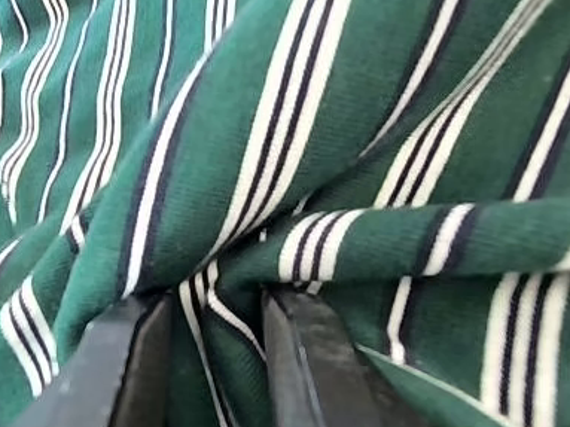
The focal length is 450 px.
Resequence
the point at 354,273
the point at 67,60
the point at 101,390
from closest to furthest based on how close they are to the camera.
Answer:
the point at 101,390 → the point at 354,273 → the point at 67,60

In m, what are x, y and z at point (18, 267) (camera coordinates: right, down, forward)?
(-0.071, 0.014, 0.112)

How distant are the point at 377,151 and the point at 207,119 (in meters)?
0.04

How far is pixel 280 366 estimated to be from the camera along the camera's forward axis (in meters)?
0.08

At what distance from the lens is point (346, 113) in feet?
0.31

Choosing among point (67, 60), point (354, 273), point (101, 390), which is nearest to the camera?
point (101, 390)

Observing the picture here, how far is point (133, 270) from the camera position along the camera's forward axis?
0.280ft

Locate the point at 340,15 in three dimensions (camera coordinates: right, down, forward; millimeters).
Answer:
(10, -38, 91)

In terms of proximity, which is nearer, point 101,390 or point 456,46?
point 101,390

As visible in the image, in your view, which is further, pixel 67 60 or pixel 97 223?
pixel 67 60

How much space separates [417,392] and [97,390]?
51 mm

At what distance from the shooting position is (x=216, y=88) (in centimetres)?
9.2

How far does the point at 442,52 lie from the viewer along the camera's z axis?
95mm

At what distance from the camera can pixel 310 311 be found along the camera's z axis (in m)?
0.08

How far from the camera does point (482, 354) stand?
82mm

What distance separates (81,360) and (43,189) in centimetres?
10.0

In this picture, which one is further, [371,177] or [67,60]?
[67,60]

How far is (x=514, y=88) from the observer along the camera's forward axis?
9.7 centimetres

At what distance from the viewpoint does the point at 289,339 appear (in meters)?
0.08

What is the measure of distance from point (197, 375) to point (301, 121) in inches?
2.21

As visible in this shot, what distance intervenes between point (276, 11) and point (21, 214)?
0.366 ft

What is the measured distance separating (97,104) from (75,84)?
0.051ft

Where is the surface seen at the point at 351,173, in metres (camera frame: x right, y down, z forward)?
(0.013, -0.008, 0.095)
